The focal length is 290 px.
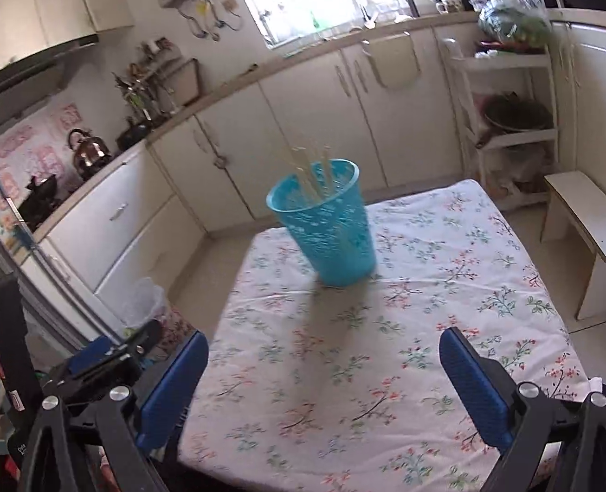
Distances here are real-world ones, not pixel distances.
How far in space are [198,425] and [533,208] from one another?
48.23 inches

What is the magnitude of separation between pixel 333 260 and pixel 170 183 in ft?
4.61

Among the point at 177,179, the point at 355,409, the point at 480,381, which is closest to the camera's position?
the point at 480,381

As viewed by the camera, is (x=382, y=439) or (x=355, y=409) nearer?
(x=382, y=439)

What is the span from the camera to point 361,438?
0.793ft

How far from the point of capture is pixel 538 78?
2.082ft

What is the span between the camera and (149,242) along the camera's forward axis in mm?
1306

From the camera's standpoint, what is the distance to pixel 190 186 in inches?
58.42

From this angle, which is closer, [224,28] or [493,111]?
[493,111]

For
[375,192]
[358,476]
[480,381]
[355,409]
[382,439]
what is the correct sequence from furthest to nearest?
[375,192] > [355,409] > [382,439] > [358,476] > [480,381]

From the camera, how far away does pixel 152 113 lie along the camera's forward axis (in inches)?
62.25

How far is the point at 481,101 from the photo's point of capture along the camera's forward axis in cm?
80.6

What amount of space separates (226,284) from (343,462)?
1.19m

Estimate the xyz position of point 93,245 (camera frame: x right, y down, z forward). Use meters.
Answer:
(-0.922, -0.009, 1.005)

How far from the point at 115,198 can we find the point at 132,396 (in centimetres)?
139.2

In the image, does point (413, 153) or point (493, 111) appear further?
point (413, 153)

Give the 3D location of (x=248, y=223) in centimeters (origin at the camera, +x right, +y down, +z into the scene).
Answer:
(-30.7, -12.4, 157.6)

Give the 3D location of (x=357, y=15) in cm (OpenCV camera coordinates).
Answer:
(26.4, -125.0, 114.9)

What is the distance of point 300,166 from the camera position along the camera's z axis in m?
0.43

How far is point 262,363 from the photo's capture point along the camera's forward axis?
1.228ft

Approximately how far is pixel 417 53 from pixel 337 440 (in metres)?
1.15

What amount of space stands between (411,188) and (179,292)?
128.9cm

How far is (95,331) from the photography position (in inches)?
26.23
